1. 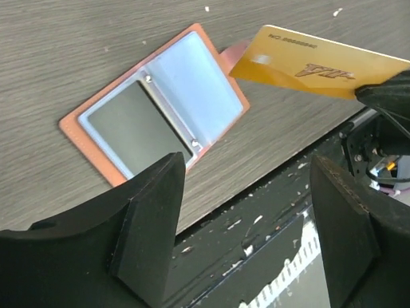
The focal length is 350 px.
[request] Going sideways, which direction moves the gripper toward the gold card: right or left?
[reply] Right
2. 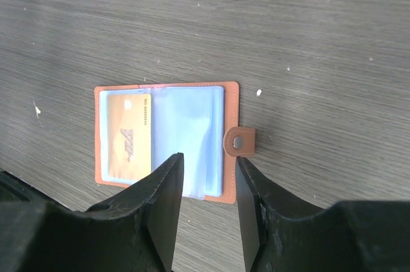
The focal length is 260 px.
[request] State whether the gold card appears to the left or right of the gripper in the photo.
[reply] Left
